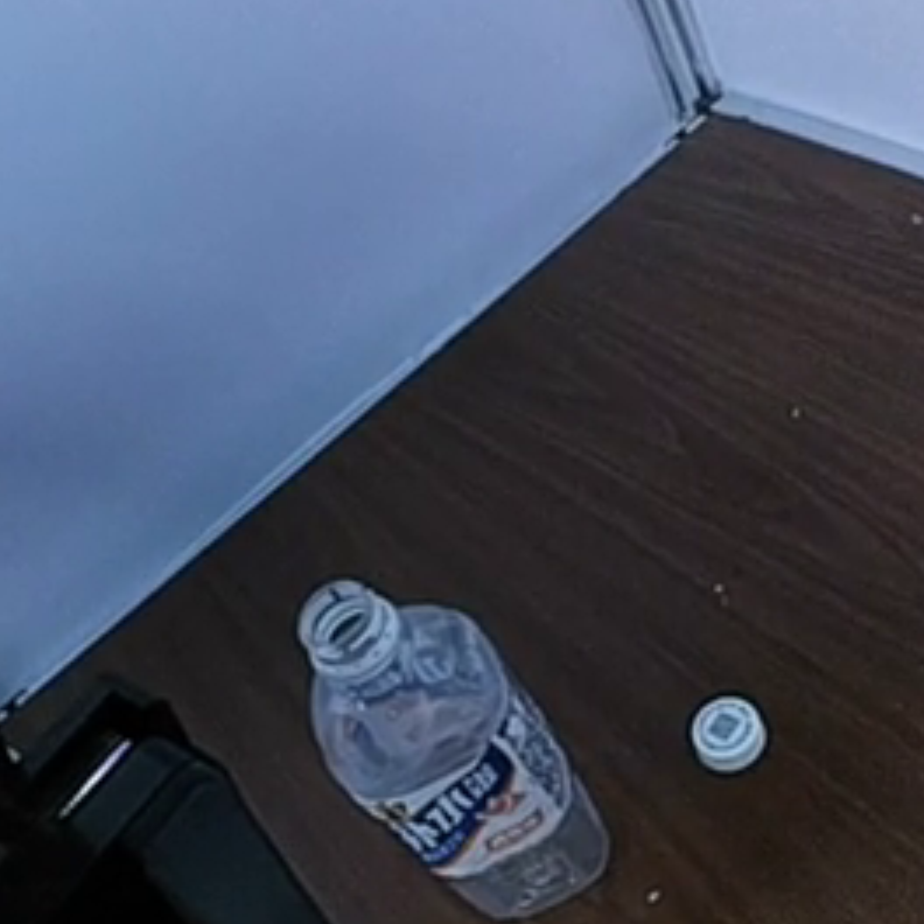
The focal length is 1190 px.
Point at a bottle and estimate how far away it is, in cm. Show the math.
Location: (442, 750)
Opposite edges: (363, 804), (518, 690)
Size in pixels = √((518 − 363)² + (804 − 690)²) = 192 px
Real size ≈ 6.5 cm
Distance = focal length × real size / size in pixels = 1190 × 6.5 / 192 = 40.3 cm
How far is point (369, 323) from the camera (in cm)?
77.8
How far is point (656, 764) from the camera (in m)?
0.483
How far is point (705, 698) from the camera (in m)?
0.494
